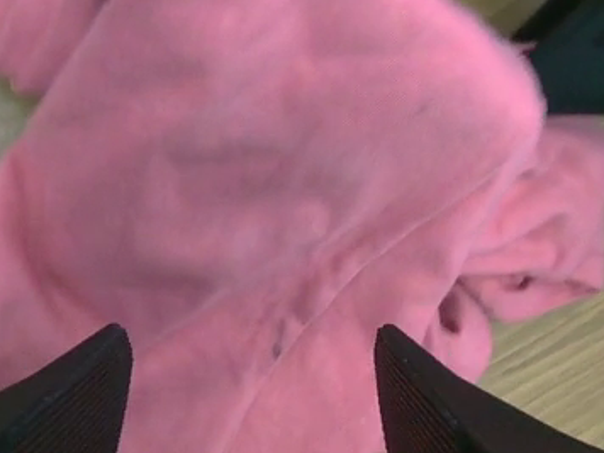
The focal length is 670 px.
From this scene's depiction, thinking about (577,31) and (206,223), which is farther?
(577,31)

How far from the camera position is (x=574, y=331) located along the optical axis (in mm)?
309

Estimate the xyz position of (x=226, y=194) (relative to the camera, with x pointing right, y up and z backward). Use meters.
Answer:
(-0.021, 0.009, -0.184)

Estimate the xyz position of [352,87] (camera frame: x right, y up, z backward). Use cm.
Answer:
(1.3, 3.7, -18.0)

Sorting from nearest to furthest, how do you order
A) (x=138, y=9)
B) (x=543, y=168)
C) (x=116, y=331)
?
(x=116, y=331), (x=138, y=9), (x=543, y=168)

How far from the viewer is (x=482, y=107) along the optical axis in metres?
0.183

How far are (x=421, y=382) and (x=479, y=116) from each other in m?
0.100

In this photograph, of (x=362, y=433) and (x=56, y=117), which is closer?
(x=56, y=117)

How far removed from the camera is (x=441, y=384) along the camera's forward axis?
0.342 ft

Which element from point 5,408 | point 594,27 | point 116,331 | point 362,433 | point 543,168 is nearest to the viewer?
point 5,408

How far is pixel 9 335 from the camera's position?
0.183 m

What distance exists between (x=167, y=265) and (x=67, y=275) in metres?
0.031

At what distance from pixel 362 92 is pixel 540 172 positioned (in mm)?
108

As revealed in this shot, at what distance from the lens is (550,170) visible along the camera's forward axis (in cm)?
25.9

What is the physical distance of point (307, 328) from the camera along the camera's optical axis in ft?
0.737

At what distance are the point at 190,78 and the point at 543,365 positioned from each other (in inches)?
8.41

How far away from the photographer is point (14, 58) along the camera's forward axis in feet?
0.619

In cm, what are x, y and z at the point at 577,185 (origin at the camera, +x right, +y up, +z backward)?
(10.7, 1.6, -26.3)

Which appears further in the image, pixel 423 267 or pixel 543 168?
pixel 543 168

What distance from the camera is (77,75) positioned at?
17.8 cm

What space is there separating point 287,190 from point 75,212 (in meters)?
0.060

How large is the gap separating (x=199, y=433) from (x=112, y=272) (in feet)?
0.180

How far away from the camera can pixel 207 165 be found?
181 millimetres
